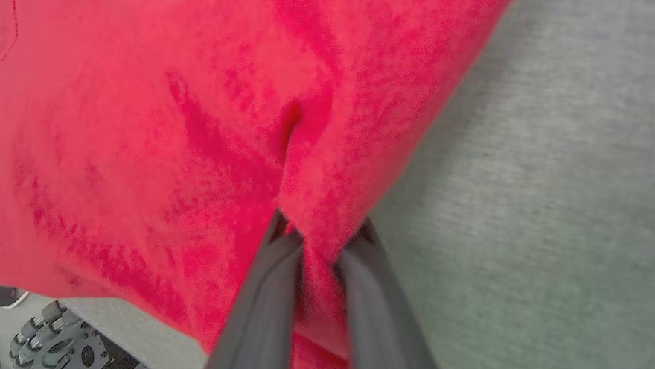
Could you estimate how far the surface at column 29, row 62 is from the camera? 16 centimeters
Could you estimate how far the surface at column 646, row 188 is from the camera? 9 centimeters
Quick check: how far is the surface at column 481, row 97 from the surface at column 551, row 74? 2 centimeters
distance camera the surface at column 535, row 185 10 centimeters
For the log: distance between the surface at column 546, row 57 and the surface at column 581, row 253? 5 centimeters
